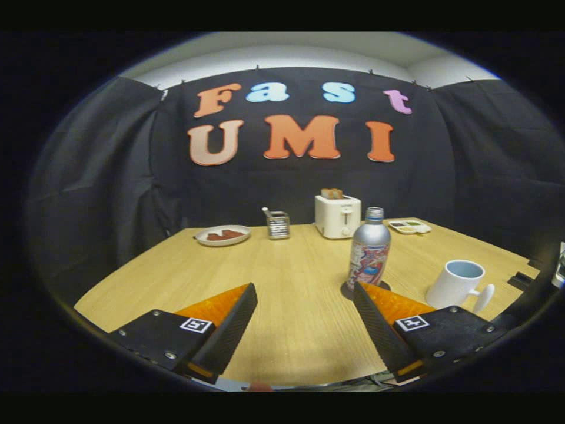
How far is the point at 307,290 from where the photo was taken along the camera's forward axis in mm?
314

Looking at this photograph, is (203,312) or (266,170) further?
(266,170)

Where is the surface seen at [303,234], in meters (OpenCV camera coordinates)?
(0.072, 0.087, 0.642)

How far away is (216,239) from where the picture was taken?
594mm

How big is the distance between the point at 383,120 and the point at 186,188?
3.144ft

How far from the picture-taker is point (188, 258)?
482 mm

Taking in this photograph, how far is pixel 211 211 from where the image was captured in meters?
0.832

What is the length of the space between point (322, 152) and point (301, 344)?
739 millimetres

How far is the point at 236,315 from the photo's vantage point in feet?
0.327

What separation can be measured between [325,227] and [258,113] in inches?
23.83

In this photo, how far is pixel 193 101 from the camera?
714 millimetres

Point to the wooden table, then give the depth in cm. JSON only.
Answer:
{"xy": [283, 277], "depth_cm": 37.1}

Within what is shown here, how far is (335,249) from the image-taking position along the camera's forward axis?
0.484 metres

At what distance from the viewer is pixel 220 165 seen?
78.1cm

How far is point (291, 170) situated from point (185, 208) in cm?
52.9

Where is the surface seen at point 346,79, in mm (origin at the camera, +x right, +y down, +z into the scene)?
(275, -709, 650)

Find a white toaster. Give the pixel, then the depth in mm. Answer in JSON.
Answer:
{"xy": [337, 216], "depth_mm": 555}

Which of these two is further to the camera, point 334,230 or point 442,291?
point 334,230

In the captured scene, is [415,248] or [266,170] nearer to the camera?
[415,248]

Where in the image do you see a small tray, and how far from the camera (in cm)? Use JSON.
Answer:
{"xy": [409, 226], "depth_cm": 60.9}

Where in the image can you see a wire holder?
[278,225]
